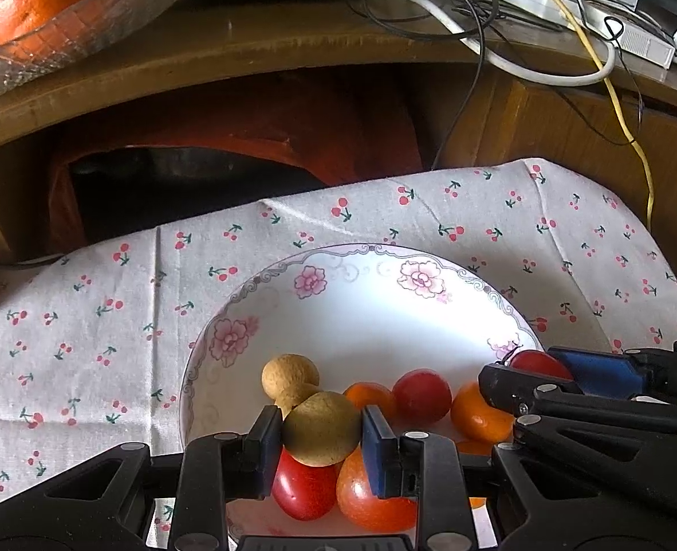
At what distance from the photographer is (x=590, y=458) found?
2.93 inches

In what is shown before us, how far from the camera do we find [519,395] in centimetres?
14.5

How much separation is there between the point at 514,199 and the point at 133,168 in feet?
0.994

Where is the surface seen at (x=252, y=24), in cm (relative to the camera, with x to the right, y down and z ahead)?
(-5.1, -15.8, 23.1)

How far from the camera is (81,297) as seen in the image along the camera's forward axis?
0.253m

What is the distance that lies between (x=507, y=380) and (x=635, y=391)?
55mm

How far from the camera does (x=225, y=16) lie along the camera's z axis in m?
0.245

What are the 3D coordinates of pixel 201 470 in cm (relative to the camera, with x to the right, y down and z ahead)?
(-2.9, 4.1, 8.1)

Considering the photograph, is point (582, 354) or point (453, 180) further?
point (453, 180)

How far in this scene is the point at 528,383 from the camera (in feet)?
0.472

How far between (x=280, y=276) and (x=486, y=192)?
168 mm

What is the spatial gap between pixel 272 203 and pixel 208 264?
65 mm

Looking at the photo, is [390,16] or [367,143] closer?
[390,16]

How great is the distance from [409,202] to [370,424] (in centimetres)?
20.1

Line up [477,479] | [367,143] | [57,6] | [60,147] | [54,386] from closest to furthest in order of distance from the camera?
[477,479]
[57,6]
[54,386]
[60,147]
[367,143]

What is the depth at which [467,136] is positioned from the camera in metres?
0.375

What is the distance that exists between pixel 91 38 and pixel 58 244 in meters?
0.180

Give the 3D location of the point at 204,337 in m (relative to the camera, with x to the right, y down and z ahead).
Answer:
(-0.065, 0.030, 0.199)

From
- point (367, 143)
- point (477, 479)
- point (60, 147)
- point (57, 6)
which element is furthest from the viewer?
point (367, 143)

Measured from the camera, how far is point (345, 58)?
0.228 m

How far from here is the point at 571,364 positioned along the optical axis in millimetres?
167

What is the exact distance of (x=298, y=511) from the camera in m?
0.159

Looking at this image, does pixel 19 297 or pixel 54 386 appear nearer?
pixel 54 386
